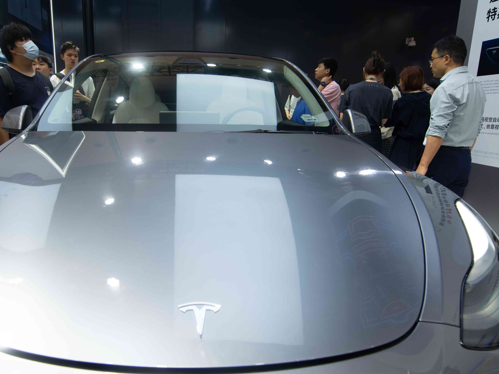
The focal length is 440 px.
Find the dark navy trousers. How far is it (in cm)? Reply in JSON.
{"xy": [450, 169], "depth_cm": 291.7}
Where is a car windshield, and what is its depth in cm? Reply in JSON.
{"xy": [185, 95], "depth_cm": 194.6}
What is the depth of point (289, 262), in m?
1.231
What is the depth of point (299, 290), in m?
1.188
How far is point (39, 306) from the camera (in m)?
1.148
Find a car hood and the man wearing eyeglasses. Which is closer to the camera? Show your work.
Car hood: at (188, 249), depth ≈ 124.0 cm
Man wearing eyeglasses: at (452, 117), depth ≈ 276.6 cm
Comparison: 124.0 < 276.6
Closer to the camera: car hood
